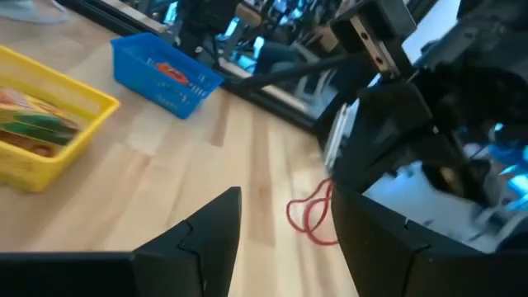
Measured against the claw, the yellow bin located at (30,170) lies left.
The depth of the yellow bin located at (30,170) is 20 cm.
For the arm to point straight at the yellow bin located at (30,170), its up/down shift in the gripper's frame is 3 cm down.
